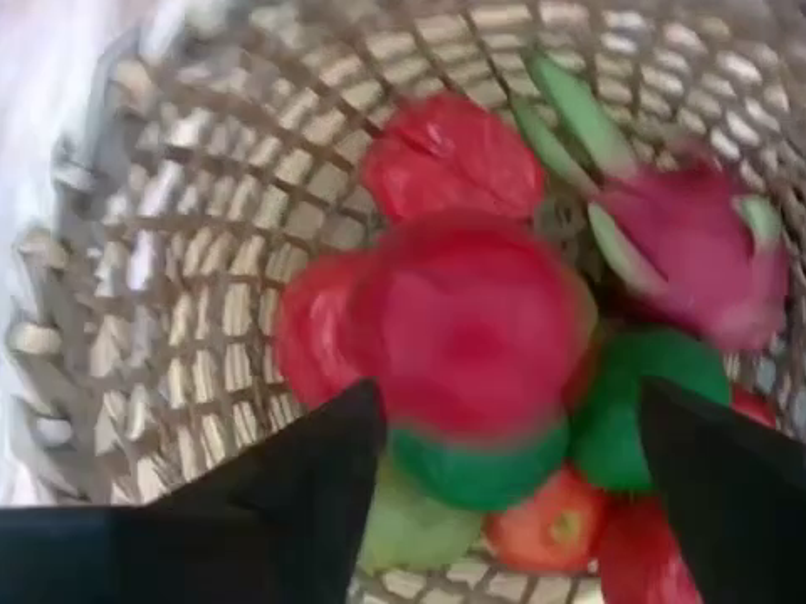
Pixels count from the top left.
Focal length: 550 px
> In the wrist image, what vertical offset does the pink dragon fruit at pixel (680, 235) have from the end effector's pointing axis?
0.3 cm up
